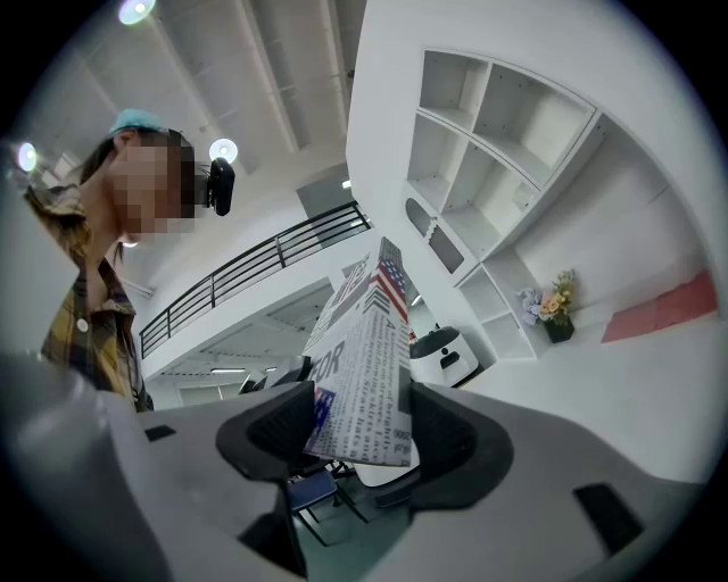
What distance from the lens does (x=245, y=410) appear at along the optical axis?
0.05 metres

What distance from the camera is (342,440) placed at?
0.07 m

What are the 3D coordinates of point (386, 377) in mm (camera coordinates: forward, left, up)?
(94, -13, -51)

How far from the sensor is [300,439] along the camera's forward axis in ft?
0.26

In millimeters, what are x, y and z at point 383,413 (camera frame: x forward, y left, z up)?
(81, -10, -65)

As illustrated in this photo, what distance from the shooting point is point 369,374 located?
93mm

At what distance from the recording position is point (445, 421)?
6.3cm

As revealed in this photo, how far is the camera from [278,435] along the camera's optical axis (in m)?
0.06

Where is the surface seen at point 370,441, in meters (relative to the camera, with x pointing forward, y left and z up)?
(0.069, -0.003, -0.074)

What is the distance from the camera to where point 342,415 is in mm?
84

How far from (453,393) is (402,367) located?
3.4cm

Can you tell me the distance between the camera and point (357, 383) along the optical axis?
0.09 metres

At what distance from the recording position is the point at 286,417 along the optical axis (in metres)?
0.07

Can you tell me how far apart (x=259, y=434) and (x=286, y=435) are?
24mm
